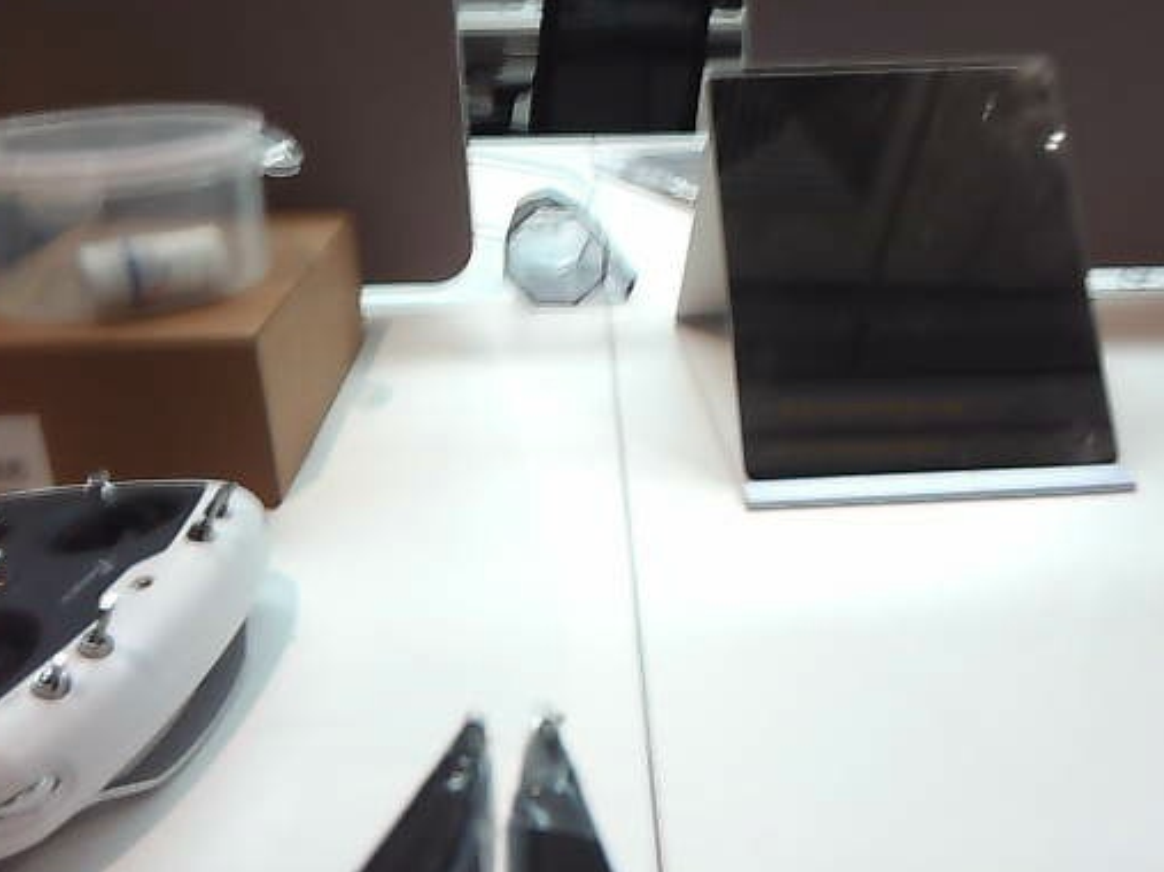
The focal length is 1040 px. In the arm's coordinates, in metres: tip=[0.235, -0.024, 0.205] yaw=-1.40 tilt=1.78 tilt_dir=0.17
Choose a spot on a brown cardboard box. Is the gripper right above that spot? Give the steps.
Brown cardboard box: pixel (219, 388)
Going straight down, the gripper lands: below the picture
Offset right in the picture ≈ -0.180 m
Offset up in the picture ≈ 0.385 m
Picture right, in the arm's axes = (cos(yaw), sin(yaw)) = (cos(-1.40), sin(-1.40)) = (0.170, -0.985)
Picture up, in the arm's axes = (-sin(yaw), cos(yaw)) = (0.985, 0.170)
Move = offset right × picture right + offset up × picture up = -0.180 × (0.170, -0.985) + 0.385 × (0.985, 0.170) = (0.349, 0.243) m
Target = tip + move = (0.235, -0.024) + (0.349, 0.243) = (0.584, 0.219) m
Length of the move = √(0.349² + 0.243²) = 0.425 m
Lined up (within 0.02 m)? 0.425 ≥ 0.02, so no
